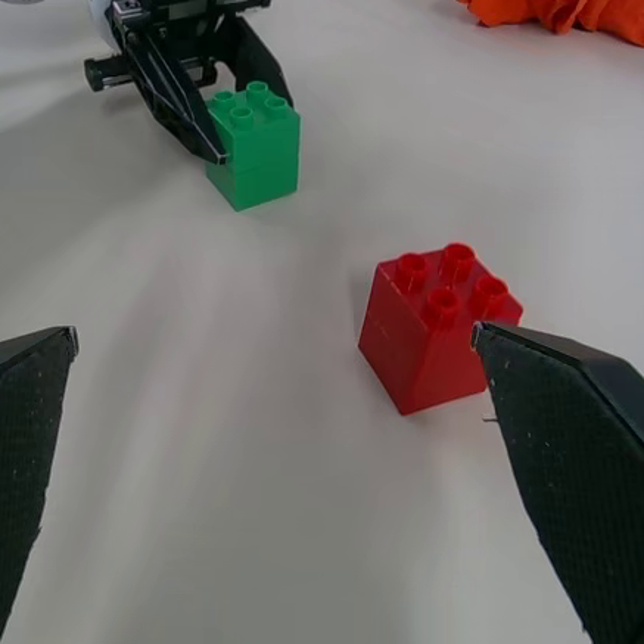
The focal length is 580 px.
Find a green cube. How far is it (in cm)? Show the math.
Position in the image: (257, 124)
Edge pixels: (254, 81), (254, 205)
Size in pixels = 205 - 81 = 124 px
Actual size ≈ 5.3 cm
Distance from the camera = focal length × actual size / size in pixels = 580 × 5.3 / 124 = 24.8 cm
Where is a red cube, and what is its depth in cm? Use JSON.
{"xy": [428, 301], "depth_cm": 15.8}
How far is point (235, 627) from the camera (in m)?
0.139
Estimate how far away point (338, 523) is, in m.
0.157
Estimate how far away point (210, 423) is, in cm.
18.1
